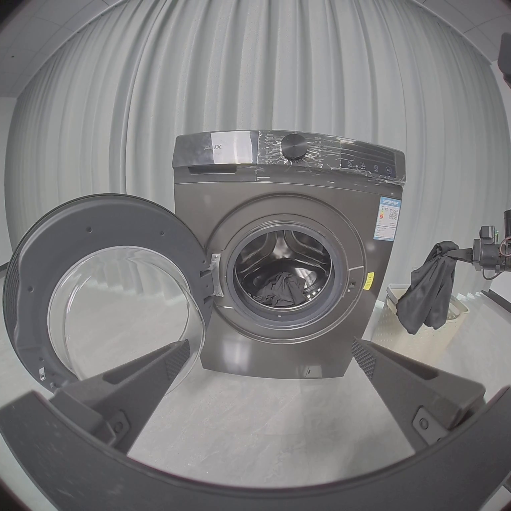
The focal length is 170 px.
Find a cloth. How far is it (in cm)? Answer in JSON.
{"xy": [283, 288], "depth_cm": 65.5}
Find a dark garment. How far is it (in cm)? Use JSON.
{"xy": [421, 307], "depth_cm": 34.8}
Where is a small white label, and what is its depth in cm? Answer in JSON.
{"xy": [390, 206], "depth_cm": 38.2}
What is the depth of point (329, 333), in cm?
52.8
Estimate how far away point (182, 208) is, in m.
0.420
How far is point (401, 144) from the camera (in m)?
0.754
